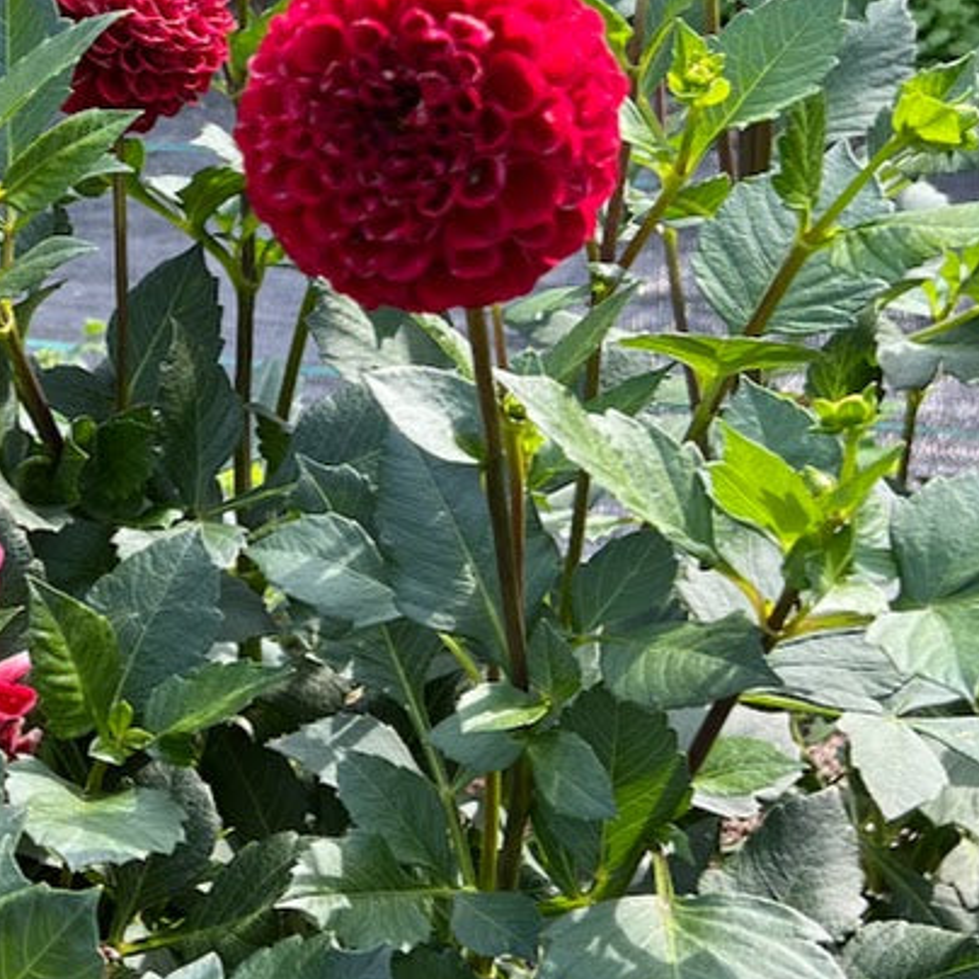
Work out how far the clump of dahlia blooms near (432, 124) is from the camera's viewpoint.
83.3 cm
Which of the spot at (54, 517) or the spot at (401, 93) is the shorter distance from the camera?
the spot at (401, 93)
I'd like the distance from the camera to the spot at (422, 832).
96.2 cm
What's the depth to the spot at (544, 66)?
83.7 cm
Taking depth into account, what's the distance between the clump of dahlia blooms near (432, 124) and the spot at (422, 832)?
22.7 cm
